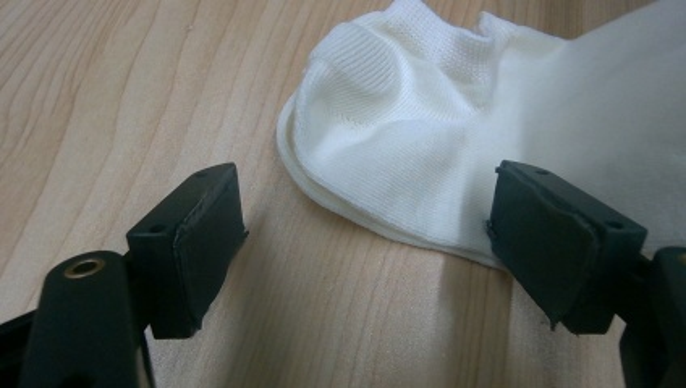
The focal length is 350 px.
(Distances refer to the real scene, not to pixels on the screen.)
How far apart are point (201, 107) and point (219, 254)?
67mm

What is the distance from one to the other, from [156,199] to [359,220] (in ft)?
0.20

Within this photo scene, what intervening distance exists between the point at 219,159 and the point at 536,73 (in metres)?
0.10

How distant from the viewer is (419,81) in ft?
0.33

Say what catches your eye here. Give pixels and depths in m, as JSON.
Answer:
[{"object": "tabletop", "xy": [122, 104], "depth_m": 0.121}, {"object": "sock", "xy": [452, 138], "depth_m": 0.095}]

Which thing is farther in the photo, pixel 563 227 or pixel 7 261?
pixel 7 261

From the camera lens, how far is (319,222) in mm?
105

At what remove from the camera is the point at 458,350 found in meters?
0.09

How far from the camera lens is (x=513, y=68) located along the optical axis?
0.11m

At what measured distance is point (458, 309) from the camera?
9.5 cm

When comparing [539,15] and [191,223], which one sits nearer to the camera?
[191,223]

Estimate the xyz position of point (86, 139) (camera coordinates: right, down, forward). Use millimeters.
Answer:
(-85, -18, 115)

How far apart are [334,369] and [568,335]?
63 mm

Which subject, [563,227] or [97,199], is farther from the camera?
[97,199]

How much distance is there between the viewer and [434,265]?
0.328 ft

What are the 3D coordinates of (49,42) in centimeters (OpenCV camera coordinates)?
(-11.2, -5.8, 13.3)

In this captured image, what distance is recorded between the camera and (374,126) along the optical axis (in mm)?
93

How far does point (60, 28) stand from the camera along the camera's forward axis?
0.447 ft
